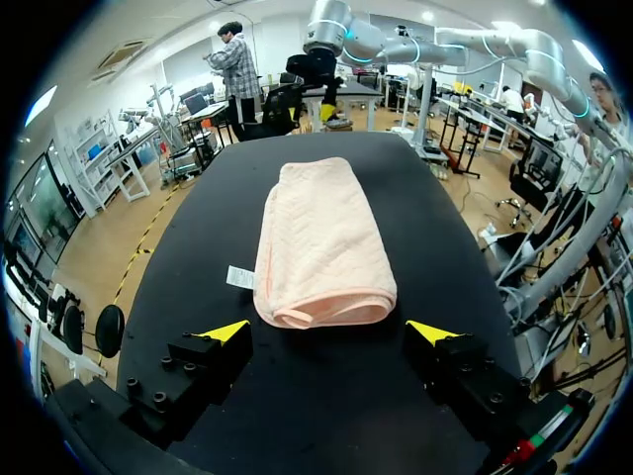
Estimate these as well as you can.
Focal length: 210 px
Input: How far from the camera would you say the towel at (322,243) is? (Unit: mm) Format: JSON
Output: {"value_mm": 282}
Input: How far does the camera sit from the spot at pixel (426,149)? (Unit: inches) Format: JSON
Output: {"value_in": 76.6}
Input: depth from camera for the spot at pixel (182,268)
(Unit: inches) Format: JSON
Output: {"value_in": 12.6}
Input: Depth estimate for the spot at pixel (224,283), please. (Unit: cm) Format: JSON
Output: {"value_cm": 30.2}
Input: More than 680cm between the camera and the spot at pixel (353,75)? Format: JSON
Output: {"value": false}
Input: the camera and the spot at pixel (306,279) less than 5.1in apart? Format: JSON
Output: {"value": false}
